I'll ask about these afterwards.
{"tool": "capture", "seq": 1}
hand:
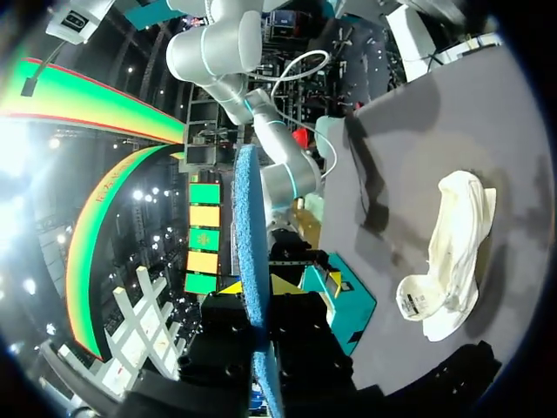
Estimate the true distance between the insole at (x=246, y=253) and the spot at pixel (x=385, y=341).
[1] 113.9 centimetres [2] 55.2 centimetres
[2] 55.2 centimetres
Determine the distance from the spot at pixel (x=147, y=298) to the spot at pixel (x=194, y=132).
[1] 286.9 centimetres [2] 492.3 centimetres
[2] 492.3 centimetres
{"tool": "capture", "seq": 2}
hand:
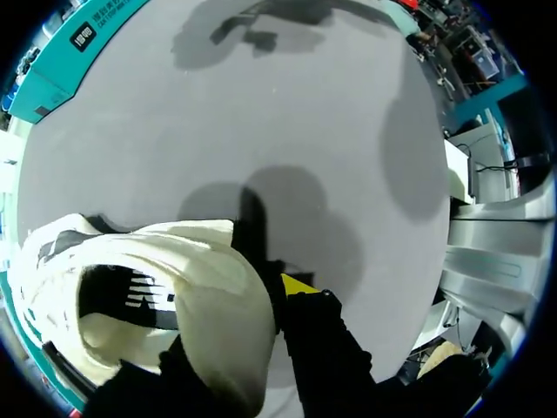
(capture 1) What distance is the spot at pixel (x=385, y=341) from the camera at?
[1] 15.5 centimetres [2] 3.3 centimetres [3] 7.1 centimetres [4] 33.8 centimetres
[4] 33.8 centimetres
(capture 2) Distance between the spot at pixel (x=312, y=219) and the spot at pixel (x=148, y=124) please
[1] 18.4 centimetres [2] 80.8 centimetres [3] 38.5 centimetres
[1] 18.4 centimetres
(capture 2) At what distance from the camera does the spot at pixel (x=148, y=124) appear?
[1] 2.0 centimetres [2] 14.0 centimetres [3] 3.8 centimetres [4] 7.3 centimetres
[2] 14.0 centimetres
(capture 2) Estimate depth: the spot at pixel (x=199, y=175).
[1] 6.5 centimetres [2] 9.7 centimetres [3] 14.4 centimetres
[3] 14.4 centimetres
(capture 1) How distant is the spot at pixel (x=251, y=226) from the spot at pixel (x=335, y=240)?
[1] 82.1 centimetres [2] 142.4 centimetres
[1] 82.1 centimetres
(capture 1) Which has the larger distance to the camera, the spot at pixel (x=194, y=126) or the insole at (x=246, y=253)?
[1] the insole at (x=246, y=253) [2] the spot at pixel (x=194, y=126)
[2] the spot at pixel (x=194, y=126)
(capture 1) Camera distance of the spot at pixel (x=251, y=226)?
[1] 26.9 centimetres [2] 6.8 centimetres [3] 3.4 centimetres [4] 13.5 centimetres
[2] 6.8 centimetres
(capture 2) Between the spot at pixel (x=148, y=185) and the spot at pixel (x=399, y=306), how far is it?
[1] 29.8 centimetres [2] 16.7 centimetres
[1] 29.8 centimetres
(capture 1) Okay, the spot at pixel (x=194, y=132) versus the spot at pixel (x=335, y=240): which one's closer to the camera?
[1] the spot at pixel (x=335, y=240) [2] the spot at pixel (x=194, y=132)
[1] the spot at pixel (x=335, y=240)
